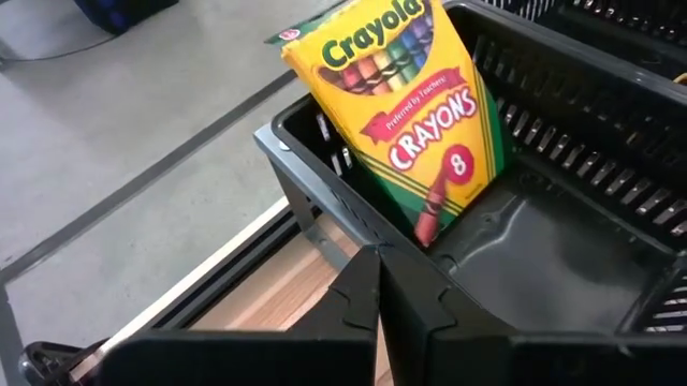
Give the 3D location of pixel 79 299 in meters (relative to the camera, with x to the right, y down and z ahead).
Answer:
(-0.941, 0.363, 1.214)

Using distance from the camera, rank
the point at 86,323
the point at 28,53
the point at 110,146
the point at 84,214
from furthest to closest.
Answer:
the point at 28,53 > the point at 110,146 > the point at 84,214 > the point at 86,323

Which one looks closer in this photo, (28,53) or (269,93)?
(269,93)

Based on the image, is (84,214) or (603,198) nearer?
(603,198)

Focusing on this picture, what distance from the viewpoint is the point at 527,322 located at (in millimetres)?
243

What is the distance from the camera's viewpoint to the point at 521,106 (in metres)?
0.28

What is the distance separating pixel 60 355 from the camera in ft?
0.84

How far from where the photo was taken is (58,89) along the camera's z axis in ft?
6.06

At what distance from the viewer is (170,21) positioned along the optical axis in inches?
80.71

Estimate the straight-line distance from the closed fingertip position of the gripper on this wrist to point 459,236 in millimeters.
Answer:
185

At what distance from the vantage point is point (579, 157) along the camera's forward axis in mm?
267

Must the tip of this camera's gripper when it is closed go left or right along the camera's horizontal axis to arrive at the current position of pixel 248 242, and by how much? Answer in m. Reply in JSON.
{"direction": "left", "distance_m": 0.091}

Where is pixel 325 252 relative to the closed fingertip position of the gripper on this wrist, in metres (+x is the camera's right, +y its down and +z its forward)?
(-0.028, 0.028, 0.187)

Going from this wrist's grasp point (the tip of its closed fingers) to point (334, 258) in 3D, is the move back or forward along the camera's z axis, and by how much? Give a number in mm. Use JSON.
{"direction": "forward", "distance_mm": 183}

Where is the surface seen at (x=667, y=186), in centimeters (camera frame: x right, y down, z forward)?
(21.4, -0.7, 22.9)

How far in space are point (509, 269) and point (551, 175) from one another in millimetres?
93

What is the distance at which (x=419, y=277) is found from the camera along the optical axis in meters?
0.08

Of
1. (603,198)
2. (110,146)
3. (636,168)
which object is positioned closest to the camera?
(636,168)

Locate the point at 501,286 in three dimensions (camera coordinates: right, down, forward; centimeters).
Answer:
(11.5, 6.7, 25.6)

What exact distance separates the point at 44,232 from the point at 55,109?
0.76m

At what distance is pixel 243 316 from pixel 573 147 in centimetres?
29.1

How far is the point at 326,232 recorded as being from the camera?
30.6 cm

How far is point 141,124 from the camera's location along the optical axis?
1.62 metres

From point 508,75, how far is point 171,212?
4.484ft

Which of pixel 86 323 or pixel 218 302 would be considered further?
pixel 86 323

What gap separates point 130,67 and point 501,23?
215.5cm

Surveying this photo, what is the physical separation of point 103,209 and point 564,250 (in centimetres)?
162.0
